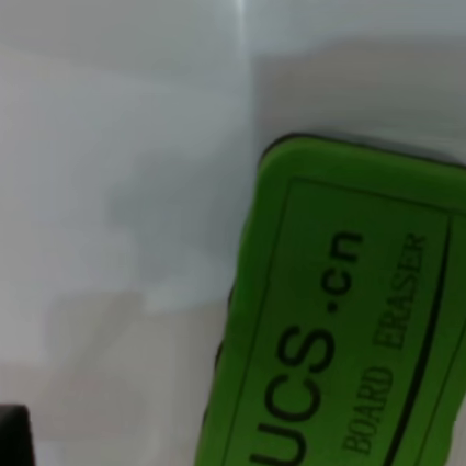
Along the line the hand is pointing, how far ahead of the fingertips does the green eraser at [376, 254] lie? Reply in plain English.
35 millimetres along the approach axis.
how much sideways and how much vertical for the gripper to target the green eraser
Reply in plain English.
Needs 28 millimetres to the right and 20 millimetres up to point at the green eraser.
